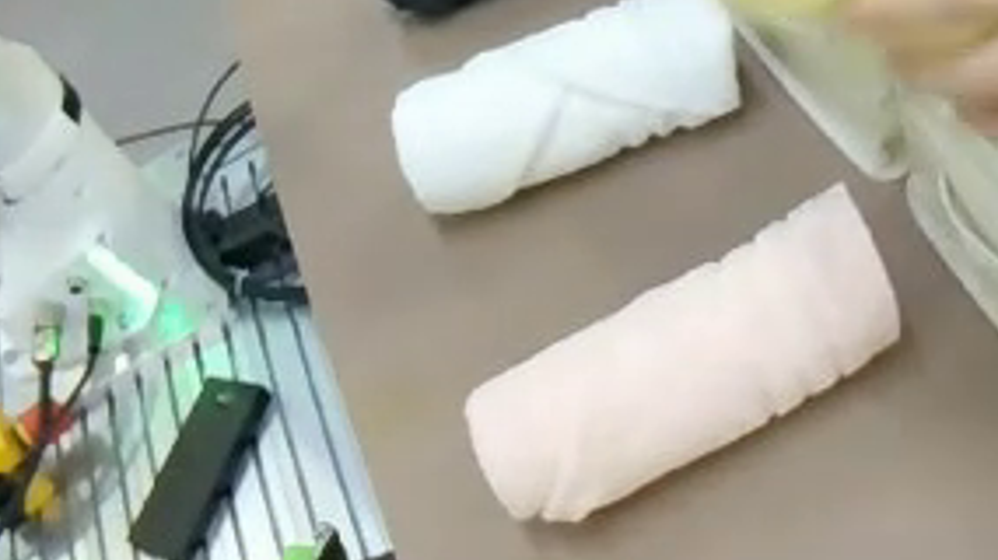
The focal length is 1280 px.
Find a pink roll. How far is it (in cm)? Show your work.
Position in the image: (726, 348)
Edge pixels: (488, 481), (881, 259)
Size in pixels = sqrt((881 - 488)**2 + (481 - 259)**2) = 451 px
True size ~ 21.2 cm
Depth = focal length * true size / size in pixels = 1280 * 21.2 / 451 = 60.2 cm
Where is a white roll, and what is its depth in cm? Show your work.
Position in the image: (541, 106)
Edge pixels: (399, 163), (732, 33)
Size in pixels = sqrt((732 - 399)**2 + (163 - 33)**2) = 357 px
True size ~ 20.9 cm
Depth = focal length * true size / size in pixels = 1280 * 20.9 / 357 = 74.9 cm
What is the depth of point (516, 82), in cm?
74.0
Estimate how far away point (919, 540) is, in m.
0.572
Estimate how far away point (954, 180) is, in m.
0.576
